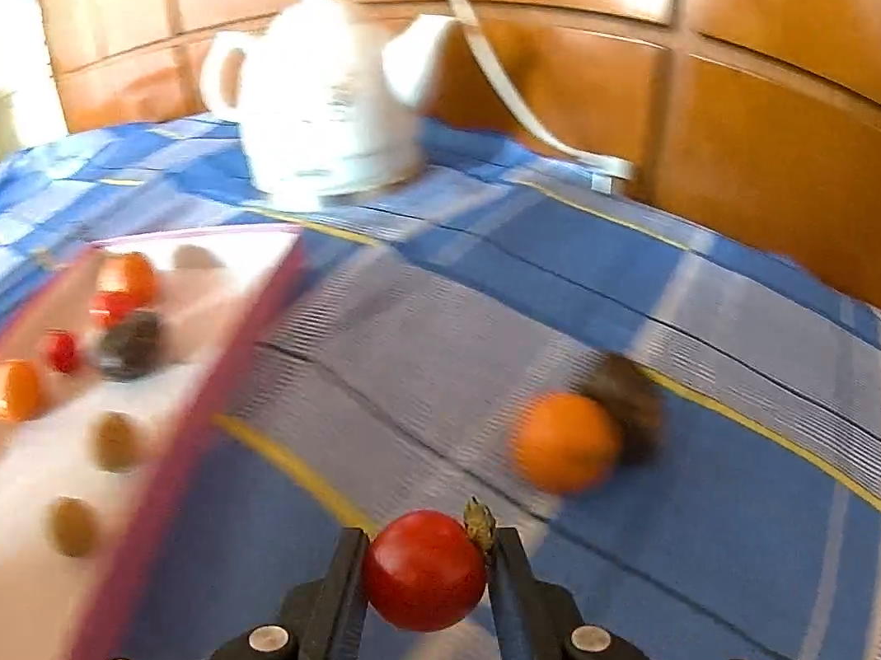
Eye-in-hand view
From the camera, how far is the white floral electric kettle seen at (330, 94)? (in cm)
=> 31.3 centimetres.
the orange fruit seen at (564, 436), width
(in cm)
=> 4.1 centimetres.
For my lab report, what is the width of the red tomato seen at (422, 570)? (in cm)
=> 2.5 centimetres.
